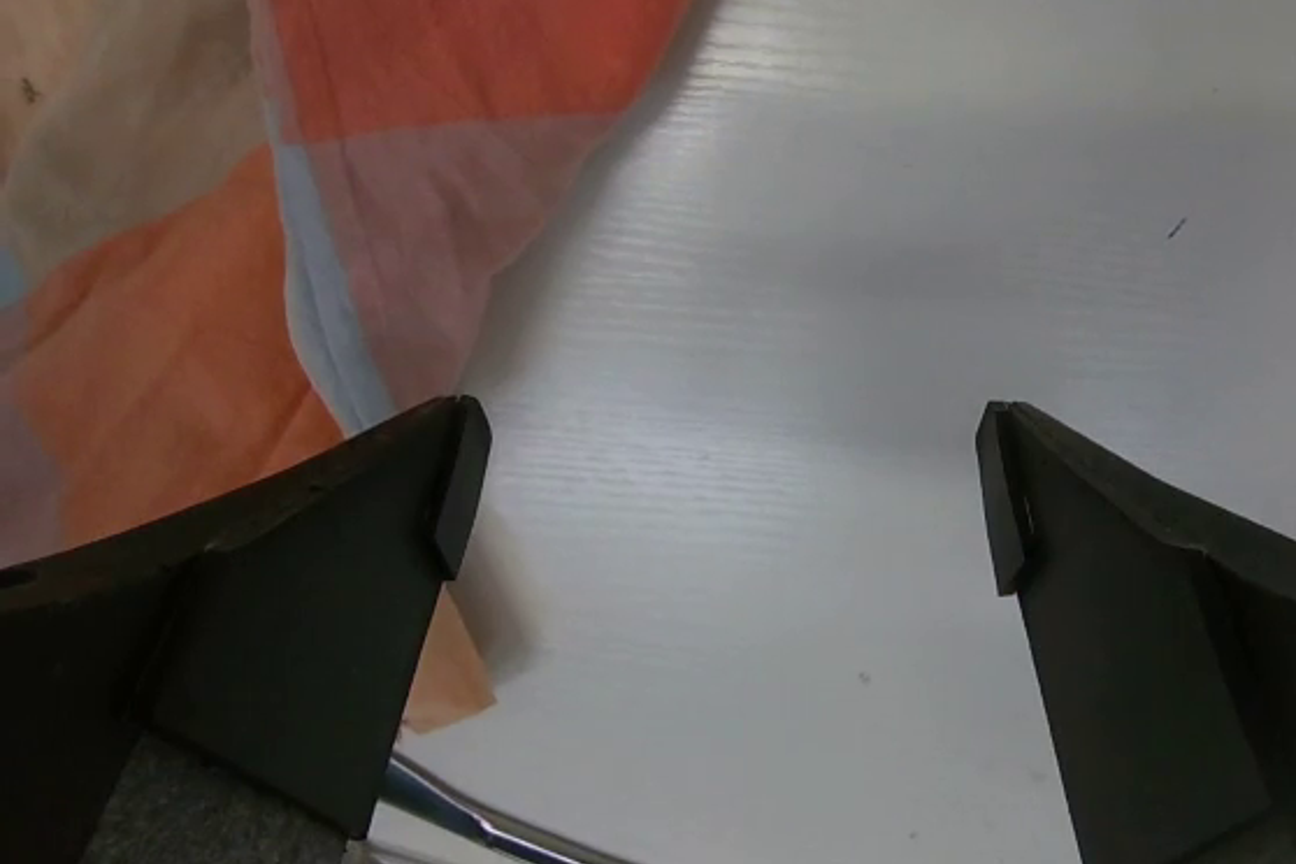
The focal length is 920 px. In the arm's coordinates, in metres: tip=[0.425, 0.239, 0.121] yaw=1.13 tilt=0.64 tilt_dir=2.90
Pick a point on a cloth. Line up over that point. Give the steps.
Cloth: at (379, 3)
Going straight down, the gripper lands at: (794, 292)
Offset right in the picture ~ -0.083 m
Offset up in the picture ~ 0.069 m
Picture right, in the arm's axes = (cos(yaw), sin(yaw)) = (cos(1.13), sin(1.13)) = (0.427, 0.904)
Picture up, in the arm's axes = (-sin(yaw), cos(yaw)) = (-0.904, 0.427)
Move = offset right * picture right + offset up * picture up = -0.083 * (0.427, 0.904) + 0.069 * (-0.904, 0.427) = (-0.098, -0.046) m
Goal = tip + move = (0.425, 0.239) + (-0.098, -0.046) = (0.327, 0.193) m
Length of the move = sqrt((-0.098)**2 + (-0.046)**2) = 0.108 m
Lined up already (within 0.02 m)? 0.108 >= 0.02, so no
